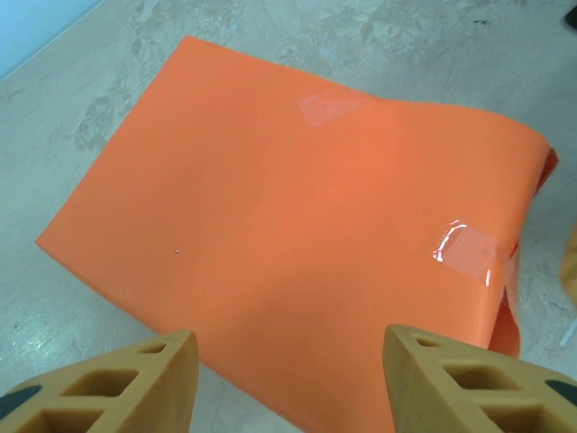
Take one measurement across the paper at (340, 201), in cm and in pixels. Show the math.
Real size ≈ 15.2 cm
Edge pixels: (223, 377), (408, 102)
Size in pixels = √((408 − 223)² + (377 − 102)²) = 331 px
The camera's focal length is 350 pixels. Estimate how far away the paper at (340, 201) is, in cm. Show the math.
Depth = focal length × real size ÷ size in pixels = 350 × 15.2 ÷ 331 = 16.1 cm
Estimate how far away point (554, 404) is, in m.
0.056
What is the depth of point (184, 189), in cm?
17.9
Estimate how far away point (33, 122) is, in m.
0.328
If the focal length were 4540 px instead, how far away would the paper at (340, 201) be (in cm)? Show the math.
Depth = focal length × real size ÷ size in pixels = 4540 × 15.2 ÷ 331 = 208.5 cm
